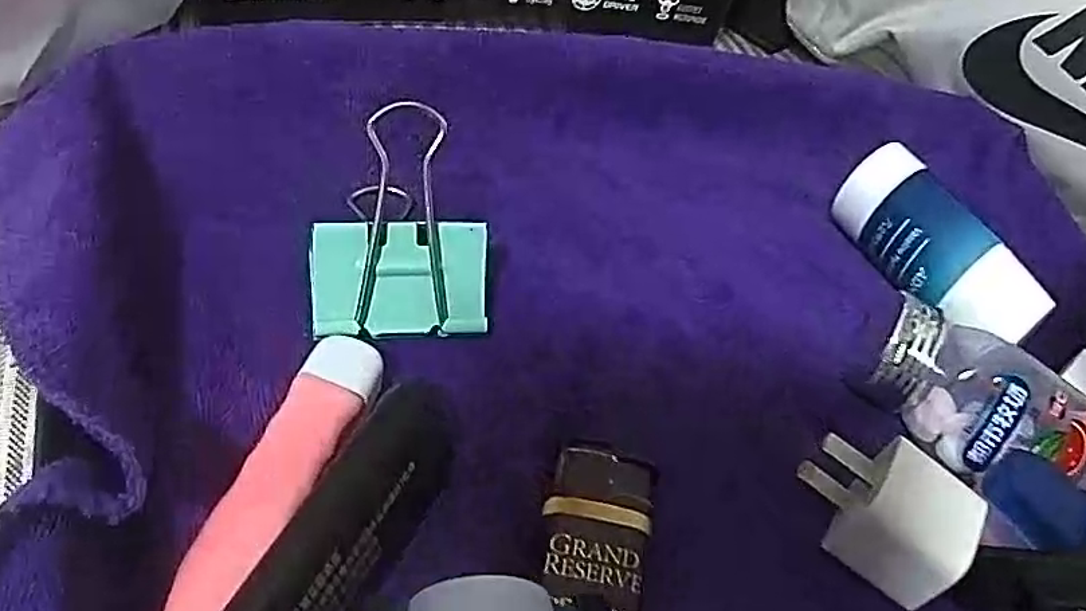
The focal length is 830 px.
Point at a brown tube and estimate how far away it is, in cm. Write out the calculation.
Location: (596, 537)
Edge pixels: (544, 520), (650, 538)
Apparent size = sqrt((650 - 544)^2 + (538 - 520)^2) = 108 px
True size ≈ 2.2 cm
Distance = focal length * true size / apparent size = 830 * 2.2 / 108 = 16.9 cm
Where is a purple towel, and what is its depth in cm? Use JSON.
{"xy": [630, 175], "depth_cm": 24.6}
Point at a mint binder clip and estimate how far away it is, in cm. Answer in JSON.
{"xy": [402, 275], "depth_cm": 18.9}
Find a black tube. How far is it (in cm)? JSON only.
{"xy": [321, 551], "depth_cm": 14.4}
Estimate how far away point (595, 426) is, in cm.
19.0
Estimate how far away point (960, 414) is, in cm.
18.7
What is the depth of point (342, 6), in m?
0.268
